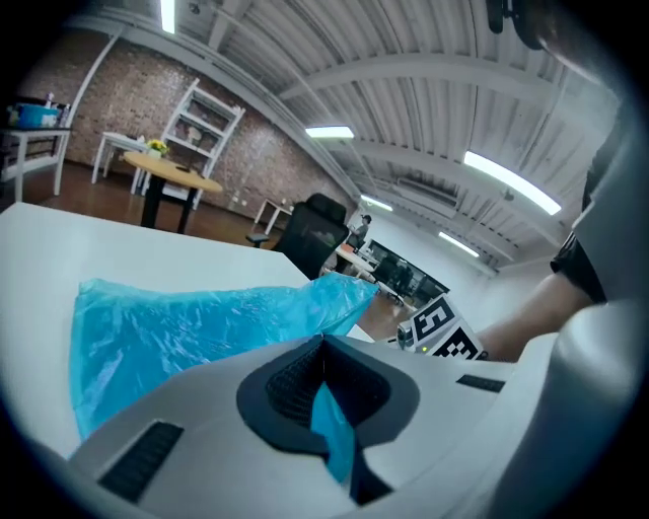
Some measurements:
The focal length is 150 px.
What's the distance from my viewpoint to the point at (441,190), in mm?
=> 2823 millimetres
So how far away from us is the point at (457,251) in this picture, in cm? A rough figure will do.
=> 387 centimetres
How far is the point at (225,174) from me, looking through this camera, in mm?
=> 2812 millimetres
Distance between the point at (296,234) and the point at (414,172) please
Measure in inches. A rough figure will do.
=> 133 inches
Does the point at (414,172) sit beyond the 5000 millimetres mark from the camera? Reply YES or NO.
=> NO
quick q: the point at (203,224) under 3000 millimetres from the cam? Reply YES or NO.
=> YES
